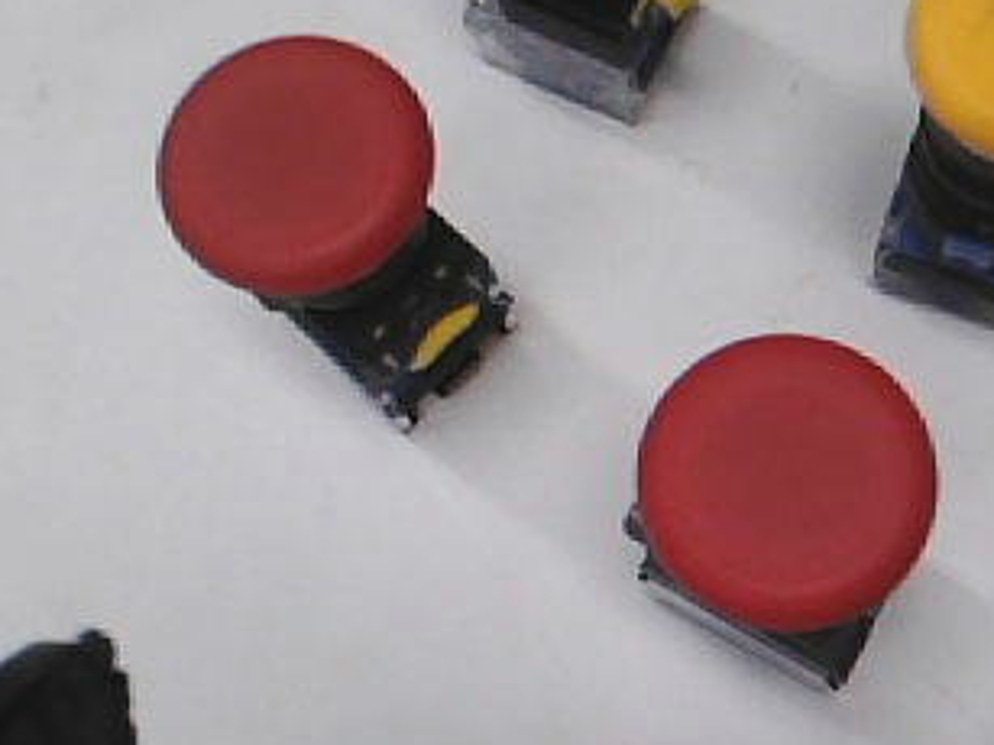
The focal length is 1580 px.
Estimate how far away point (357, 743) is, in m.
0.267
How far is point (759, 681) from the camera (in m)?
0.266
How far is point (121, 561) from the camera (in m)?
0.278
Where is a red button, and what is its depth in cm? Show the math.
Location: (788, 458)
Endpoints: (639, 482), (934, 482)
Apparent size = 934 - 639 = 295 px
True size ~ 3.7 cm
Distance from the camera = focal length * true size / apparent size = 1580 * 3.7 / 295 = 19.8 cm
